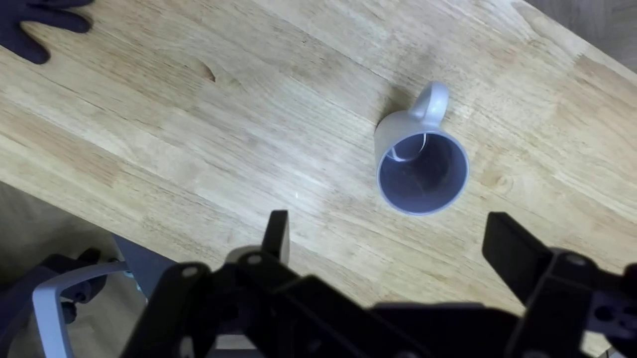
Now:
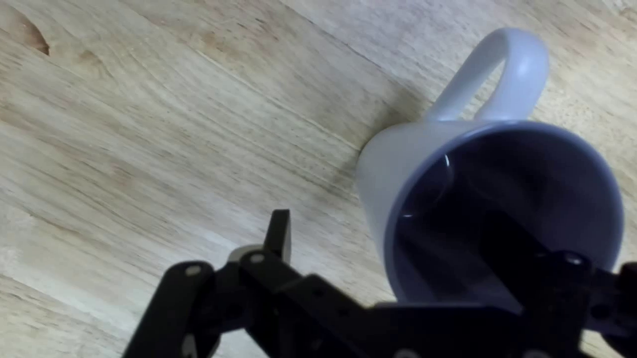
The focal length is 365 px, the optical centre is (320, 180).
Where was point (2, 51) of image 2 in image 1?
[193, 81]
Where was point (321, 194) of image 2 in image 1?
[355, 149]
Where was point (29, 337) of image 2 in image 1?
[206, 224]
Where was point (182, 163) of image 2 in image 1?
[282, 135]
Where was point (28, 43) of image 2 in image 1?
[205, 76]
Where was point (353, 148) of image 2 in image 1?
[373, 124]
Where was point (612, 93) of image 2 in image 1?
[524, 89]
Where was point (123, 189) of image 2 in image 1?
[252, 148]
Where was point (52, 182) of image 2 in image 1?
[217, 146]
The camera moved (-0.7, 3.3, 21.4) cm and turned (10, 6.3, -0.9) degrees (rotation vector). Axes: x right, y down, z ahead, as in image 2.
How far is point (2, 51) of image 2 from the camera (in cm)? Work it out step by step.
Match in image 1: (193, 81)
Lens distortion: small
Without the rotation = (193, 81) rotated by (-10, -6.3, 0.9) degrees = (152, 142)
Disparity in x = 152 - 2 = 150 px
Pixels from centre = 152 - 320 = -168 px
Depth = (focal length × move right - pixels from centre × move ahead) / disparity = (365 × (-0.7) - (-168) × 21.4) / 150 = (-255.5 - (-3595.2)) / 150 = 3339.7 / 150 = 22.3 cm
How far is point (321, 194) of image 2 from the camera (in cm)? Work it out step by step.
Match in image 1: (355, 149)
Lens distortion: small
Without the rotation = (355, 149) rotated by (-10, -6.3, 0.9) degrees = (315, 213)
Disparity in y = 213 - 194 = 19 px
Pixels from centre = 213 - 180 = 33 px
Depth = (focal length × move down - pixels from centre × move ahead) / disparity = (365 × 3.3 - 33 × 21.4) / 19 = (1204.5 - 706.2) / 19 = 498.3 / 19 = 26.2 cm
